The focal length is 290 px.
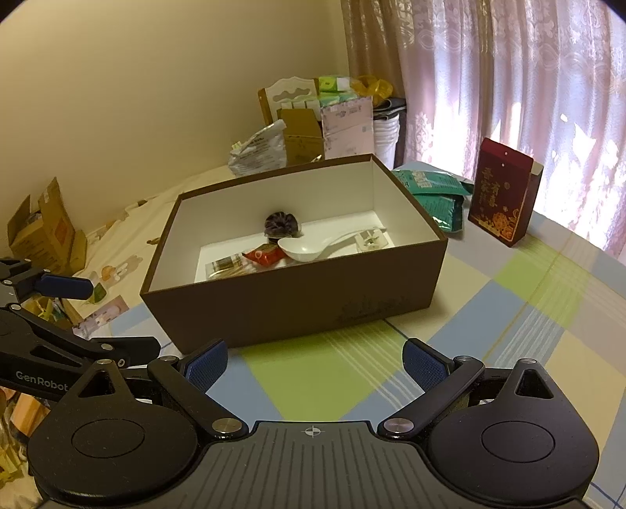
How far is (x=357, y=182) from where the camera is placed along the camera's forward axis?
0.490 meters

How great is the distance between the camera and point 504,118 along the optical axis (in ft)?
3.438

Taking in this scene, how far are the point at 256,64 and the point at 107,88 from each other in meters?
0.880

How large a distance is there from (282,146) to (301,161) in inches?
5.49

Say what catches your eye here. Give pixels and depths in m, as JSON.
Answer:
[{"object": "red carton", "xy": [503, 198], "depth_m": 0.399}]

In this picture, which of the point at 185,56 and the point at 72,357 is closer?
the point at 72,357

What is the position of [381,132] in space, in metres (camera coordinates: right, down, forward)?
(0.366, -0.737, 1.398)

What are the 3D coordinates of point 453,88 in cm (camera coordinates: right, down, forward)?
(72.1, -93.2, 115.1)

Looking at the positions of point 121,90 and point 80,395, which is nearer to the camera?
point 80,395

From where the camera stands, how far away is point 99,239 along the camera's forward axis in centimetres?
122.7

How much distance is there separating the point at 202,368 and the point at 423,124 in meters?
1.777

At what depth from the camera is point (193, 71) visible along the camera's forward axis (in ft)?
4.015

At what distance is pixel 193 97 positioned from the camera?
1311 mm

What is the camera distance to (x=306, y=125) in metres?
1.128

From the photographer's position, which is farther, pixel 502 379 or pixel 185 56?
pixel 185 56

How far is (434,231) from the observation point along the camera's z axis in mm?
309

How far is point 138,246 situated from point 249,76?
115.4 centimetres

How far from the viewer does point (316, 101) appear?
106.2cm
